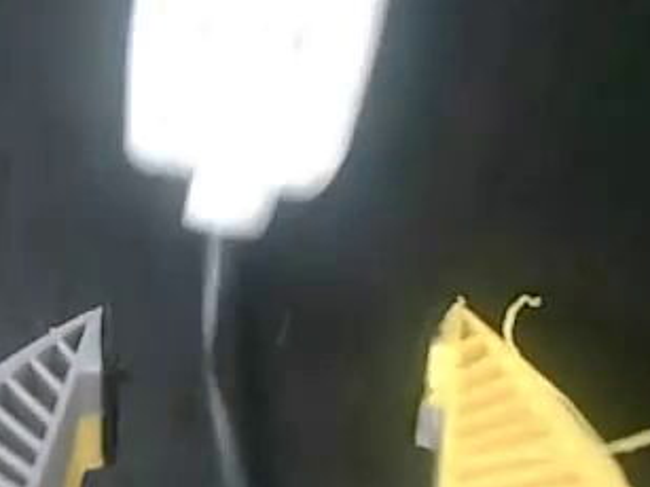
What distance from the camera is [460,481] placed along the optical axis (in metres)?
0.098

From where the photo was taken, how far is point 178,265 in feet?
0.467

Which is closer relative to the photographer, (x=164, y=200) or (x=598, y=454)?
(x=598, y=454)

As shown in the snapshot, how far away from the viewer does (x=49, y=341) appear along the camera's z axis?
111mm

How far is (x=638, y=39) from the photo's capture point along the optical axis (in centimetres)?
13.8

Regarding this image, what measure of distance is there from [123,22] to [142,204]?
27mm

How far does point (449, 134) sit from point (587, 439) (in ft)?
0.175

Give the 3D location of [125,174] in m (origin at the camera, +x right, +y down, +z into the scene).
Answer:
(-0.030, -0.010, 0.142)

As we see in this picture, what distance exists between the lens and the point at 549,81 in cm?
13.9

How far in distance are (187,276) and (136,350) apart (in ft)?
0.045

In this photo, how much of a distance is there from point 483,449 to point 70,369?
4.5cm

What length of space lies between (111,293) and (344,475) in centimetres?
4.4

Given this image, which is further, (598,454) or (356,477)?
(356,477)

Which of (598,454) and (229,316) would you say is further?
(229,316)

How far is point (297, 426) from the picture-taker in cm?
14.4

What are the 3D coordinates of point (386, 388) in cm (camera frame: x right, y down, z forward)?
(0.9, 2.1, 14.3)

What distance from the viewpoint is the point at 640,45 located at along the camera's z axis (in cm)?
13.8

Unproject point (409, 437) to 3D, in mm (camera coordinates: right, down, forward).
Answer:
(12, 28, 143)

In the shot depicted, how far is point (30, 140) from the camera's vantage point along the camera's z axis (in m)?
0.142

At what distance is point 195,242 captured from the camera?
0.142 metres

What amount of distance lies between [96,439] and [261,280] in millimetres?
42
